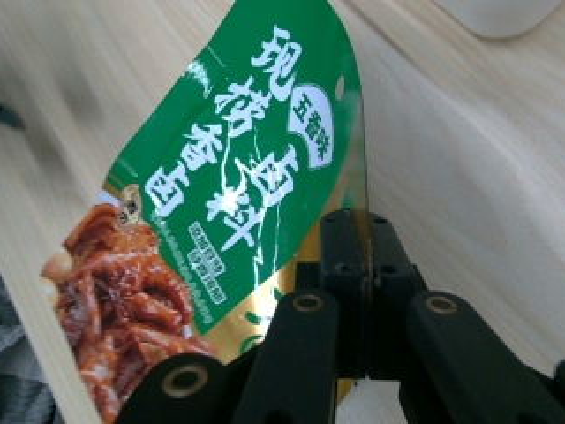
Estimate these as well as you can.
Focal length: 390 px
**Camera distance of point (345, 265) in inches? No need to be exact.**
about 3 in

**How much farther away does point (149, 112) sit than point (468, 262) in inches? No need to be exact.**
about 3 in

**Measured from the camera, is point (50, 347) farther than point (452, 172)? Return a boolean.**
true

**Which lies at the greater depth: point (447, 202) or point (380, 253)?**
point (447, 202)

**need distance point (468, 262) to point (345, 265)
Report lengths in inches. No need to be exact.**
about 4 in

